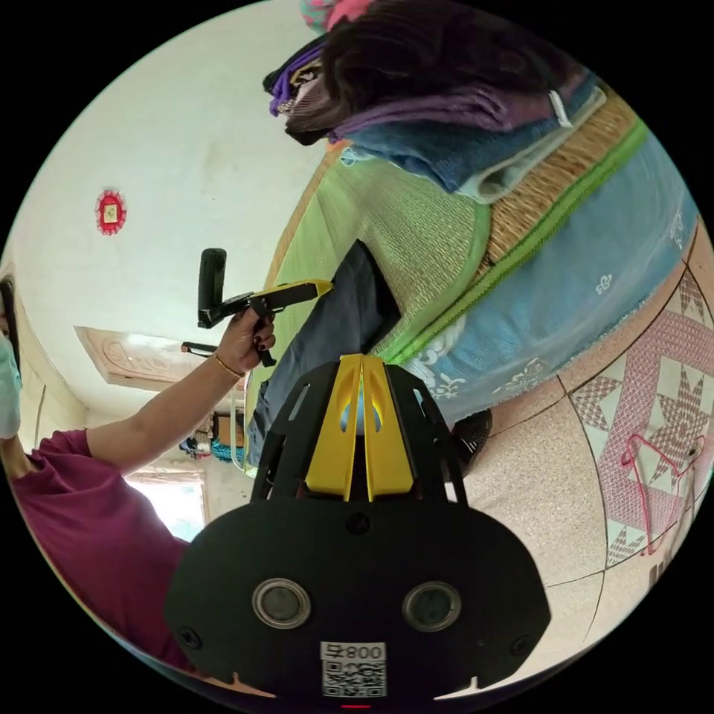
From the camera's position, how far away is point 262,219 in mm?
1290

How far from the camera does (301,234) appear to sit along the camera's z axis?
0.973m

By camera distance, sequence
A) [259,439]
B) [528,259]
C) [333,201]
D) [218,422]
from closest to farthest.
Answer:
[528,259] < [333,201] < [259,439] < [218,422]

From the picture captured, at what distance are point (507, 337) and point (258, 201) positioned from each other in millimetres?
1767

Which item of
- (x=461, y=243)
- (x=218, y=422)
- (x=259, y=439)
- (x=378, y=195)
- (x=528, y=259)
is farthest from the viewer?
(x=218, y=422)

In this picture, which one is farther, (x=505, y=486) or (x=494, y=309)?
(x=505, y=486)

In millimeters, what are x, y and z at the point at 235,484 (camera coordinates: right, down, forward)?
(-2878, 2749, 3806)

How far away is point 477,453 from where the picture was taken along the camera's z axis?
0.895 meters

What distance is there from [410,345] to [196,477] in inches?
215.25

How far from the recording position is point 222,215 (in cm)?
114.1

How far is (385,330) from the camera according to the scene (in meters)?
0.357

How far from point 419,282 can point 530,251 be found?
16.3 centimetres

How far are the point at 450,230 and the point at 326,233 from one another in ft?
1.832

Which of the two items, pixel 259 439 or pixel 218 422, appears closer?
pixel 259 439

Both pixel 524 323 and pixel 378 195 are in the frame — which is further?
pixel 378 195

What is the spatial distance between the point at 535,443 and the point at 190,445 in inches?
183.17

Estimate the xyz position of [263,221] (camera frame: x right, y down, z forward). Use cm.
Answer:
(-76.2, -111.4, 131.0)

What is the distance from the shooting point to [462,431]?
3.178 feet

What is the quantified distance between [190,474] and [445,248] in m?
5.623

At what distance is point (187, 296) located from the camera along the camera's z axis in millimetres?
1601

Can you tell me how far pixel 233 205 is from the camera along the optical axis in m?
1.115

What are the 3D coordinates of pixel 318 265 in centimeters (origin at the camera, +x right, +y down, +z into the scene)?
(-14.6, -33.9, 66.5)

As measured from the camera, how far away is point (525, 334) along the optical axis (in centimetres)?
23.4
